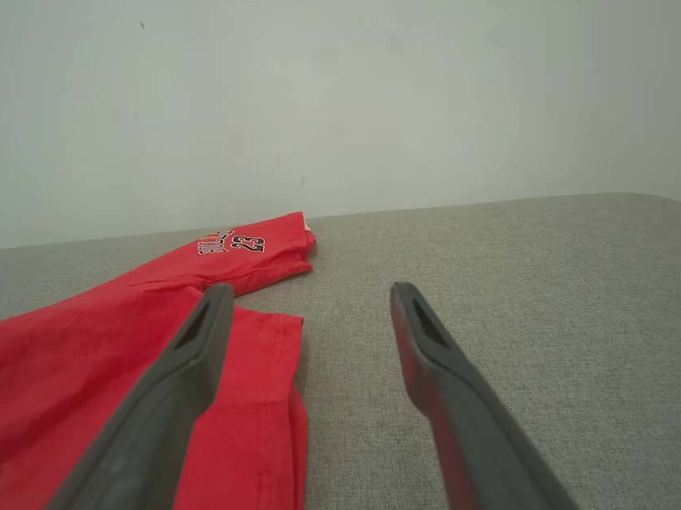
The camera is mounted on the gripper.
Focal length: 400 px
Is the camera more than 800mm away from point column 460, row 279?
nope

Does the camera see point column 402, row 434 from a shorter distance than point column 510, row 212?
yep

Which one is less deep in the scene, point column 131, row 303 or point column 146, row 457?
The nearer one is point column 146, row 457.

